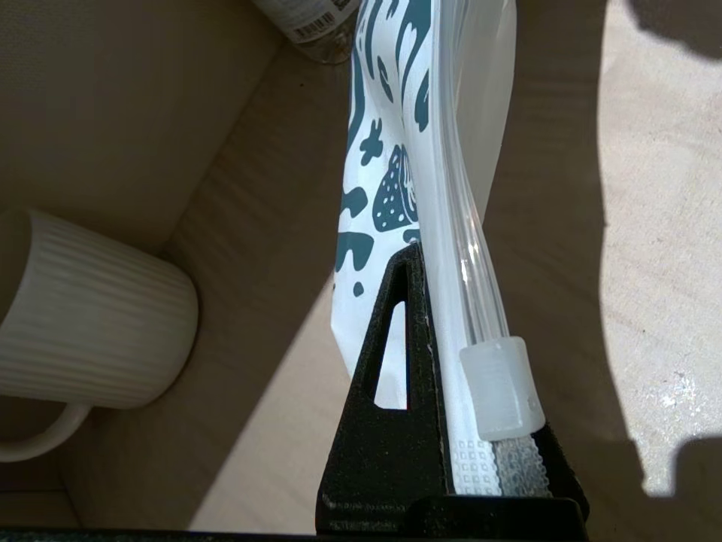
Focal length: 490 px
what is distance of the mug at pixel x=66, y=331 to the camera 0.230 meters
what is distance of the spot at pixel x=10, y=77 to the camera 0.255 meters
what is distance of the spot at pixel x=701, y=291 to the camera 0.151 meters
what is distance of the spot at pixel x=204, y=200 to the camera 0.331 meters
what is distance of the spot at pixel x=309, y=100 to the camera 0.302 meters
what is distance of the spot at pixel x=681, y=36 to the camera 0.182 meters
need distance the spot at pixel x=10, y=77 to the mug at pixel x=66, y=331 0.135 meters
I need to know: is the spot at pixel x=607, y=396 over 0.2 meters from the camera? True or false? false
